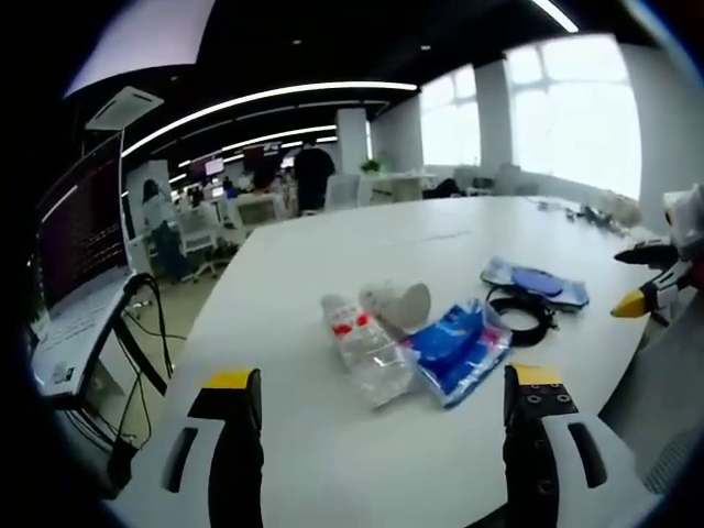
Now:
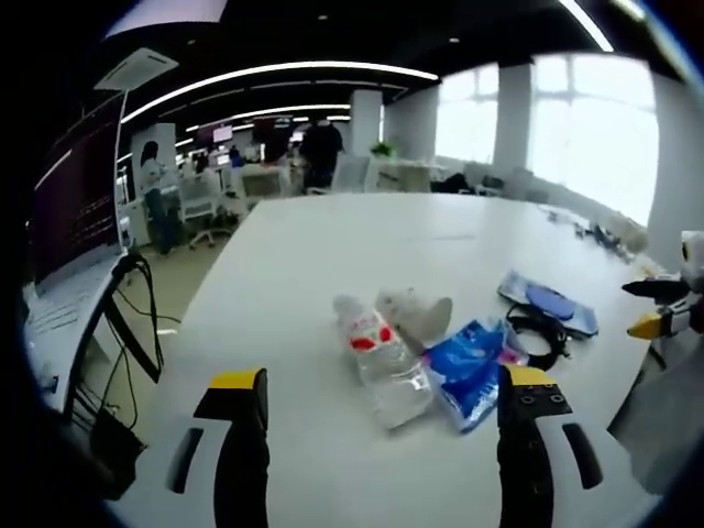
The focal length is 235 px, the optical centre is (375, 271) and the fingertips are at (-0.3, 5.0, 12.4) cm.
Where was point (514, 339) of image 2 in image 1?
[496, 317]
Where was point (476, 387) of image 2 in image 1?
[458, 365]
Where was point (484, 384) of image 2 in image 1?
[465, 362]
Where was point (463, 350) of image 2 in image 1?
[444, 332]
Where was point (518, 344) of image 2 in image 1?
[501, 322]
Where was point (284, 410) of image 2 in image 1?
[278, 410]
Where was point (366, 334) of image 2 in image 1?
[345, 322]
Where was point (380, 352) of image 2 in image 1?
[358, 336]
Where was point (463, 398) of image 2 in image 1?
[445, 376]
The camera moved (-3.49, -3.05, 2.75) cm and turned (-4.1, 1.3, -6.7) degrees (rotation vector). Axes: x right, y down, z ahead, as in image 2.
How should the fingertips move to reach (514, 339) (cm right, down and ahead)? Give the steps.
Match in image 1: (496, 317)
Lens distortion: too large to triangulate
Depth by eye ≈ 25.3 cm
Right of the camera ≈ 17.8 cm
Down from the camera ≈ 8.7 cm
Offset = (right, down, depth) − fingertips = (17.8, 8.7, 25.3) − (-0.3, 5.0, 12.4) = (18.1, 3.7, 12.9) cm
Between the fingers? no
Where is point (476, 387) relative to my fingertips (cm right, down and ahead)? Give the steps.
Match in image 1: (458, 365)
Lens distortion: too large to triangulate
Depth by eye ≈ 21.8 cm
Right of the camera ≈ 11.2 cm
Down from the camera ≈ 12.8 cm
Offset = (right, down, depth) − fingertips = (11.2, 12.8, 21.8) − (-0.3, 5.0, 12.4) = (11.5, 7.8, 9.4) cm
Between the fingers? no
